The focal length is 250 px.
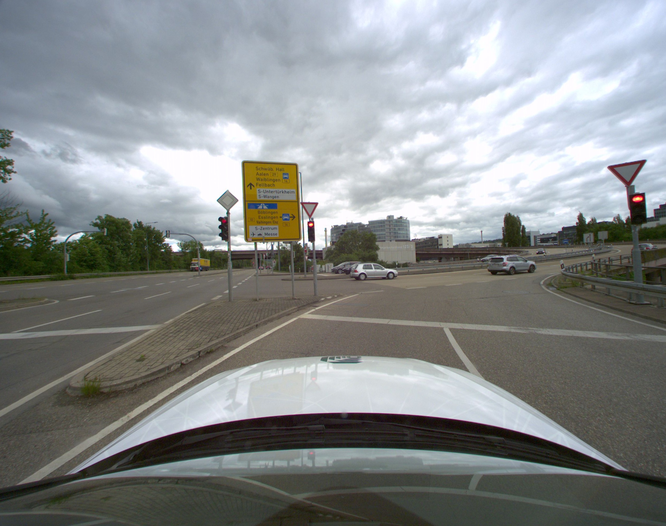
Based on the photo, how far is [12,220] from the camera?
91.0 ft

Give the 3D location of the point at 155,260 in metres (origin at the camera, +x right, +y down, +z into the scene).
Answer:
(-43.44, -0.29, 59.40)

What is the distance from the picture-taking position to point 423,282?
56.0ft

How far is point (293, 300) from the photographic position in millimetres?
9505

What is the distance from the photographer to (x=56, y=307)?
9.55m

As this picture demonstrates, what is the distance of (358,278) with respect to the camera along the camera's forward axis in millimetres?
20793

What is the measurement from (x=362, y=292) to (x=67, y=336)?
10287mm

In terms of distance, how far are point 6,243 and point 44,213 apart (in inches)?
332

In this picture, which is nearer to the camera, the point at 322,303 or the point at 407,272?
the point at 322,303

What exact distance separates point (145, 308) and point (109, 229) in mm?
44202

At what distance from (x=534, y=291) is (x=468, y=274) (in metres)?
11.9

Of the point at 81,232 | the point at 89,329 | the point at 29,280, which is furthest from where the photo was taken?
the point at 81,232

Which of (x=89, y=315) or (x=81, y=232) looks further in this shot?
(x=81, y=232)

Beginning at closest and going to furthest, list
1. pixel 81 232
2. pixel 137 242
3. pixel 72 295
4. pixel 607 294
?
1. pixel 607 294
2. pixel 72 295
3. pixel 81 232
4. pixel 137 242

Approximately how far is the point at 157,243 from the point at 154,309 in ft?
195

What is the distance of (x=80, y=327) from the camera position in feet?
20.5

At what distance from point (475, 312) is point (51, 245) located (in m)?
46.3

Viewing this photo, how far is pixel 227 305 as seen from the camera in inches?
335

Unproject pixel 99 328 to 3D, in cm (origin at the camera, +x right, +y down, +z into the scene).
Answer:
(-583, 163, 610)

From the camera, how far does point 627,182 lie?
773 centimetres

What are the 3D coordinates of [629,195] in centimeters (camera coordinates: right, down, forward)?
(872, -196, 745)

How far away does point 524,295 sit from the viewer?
1021cm

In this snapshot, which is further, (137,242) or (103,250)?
(137,242)
